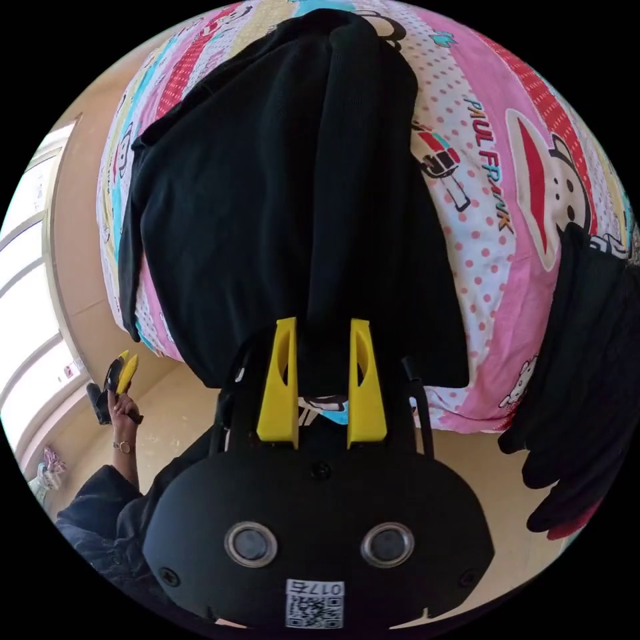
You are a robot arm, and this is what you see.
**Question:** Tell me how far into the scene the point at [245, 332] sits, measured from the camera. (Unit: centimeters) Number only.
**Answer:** 22.6

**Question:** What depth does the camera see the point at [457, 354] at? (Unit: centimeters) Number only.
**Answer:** 15.0

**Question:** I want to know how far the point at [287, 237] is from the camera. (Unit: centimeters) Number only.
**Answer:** 15.6

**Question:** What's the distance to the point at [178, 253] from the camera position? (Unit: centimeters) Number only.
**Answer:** 21.7

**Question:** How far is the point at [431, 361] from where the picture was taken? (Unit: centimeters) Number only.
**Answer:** 16.2

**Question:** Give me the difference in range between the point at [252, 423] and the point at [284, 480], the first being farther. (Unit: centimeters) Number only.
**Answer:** 2.1

